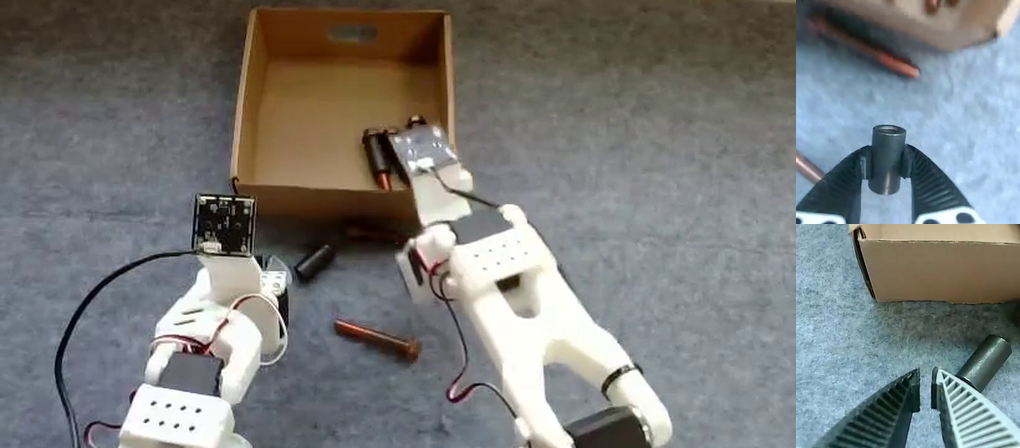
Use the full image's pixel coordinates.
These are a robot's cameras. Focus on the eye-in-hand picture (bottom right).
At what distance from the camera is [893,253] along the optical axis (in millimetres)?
121

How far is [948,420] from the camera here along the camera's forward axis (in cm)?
9.3

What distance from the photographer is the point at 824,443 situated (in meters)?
0.083

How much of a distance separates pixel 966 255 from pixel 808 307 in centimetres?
10.0

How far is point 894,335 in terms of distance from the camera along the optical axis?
16.5 centimetres

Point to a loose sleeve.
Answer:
(985,363)

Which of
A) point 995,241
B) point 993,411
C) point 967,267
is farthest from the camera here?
point 995,241

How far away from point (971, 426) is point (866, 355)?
0.089 meters

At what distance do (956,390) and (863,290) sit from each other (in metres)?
0.098

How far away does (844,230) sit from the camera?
18.7 centimetres

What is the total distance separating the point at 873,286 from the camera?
149mm

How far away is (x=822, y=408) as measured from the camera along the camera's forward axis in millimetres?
152

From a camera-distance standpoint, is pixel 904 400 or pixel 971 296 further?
pixel 971 296

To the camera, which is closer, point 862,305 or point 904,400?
point 904,400

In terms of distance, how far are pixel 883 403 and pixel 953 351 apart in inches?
2.83

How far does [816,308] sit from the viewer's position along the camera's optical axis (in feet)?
0.555

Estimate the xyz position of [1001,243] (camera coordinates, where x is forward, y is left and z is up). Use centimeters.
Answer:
(11.6, -4.1, 4.1)

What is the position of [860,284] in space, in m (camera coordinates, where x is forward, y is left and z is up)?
(0.174, 0.030, 0.032)
